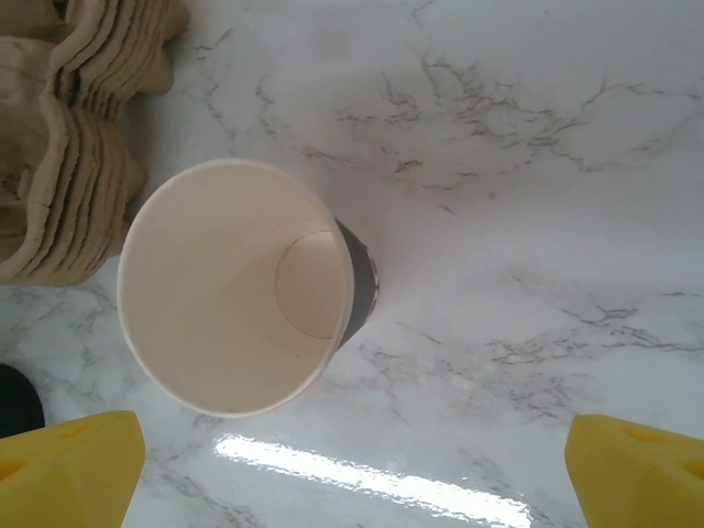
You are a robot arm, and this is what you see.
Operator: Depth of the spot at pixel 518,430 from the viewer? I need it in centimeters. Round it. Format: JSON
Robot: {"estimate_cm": 22}
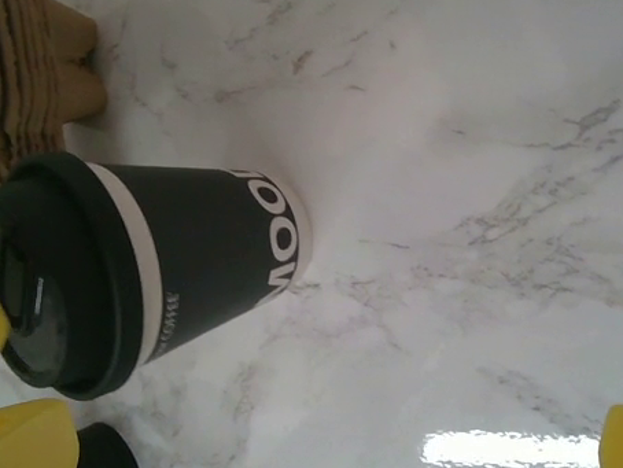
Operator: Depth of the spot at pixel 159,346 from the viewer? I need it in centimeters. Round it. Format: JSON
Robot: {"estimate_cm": 19}
